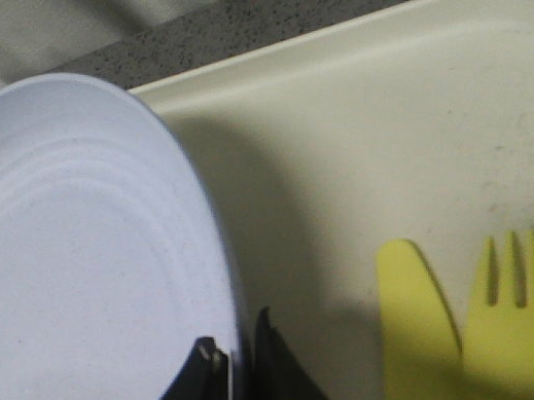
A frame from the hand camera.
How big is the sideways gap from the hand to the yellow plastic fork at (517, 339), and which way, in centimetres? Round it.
Right 6 centimetres.
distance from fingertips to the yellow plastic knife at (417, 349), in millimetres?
Approx. 48 millimetres.
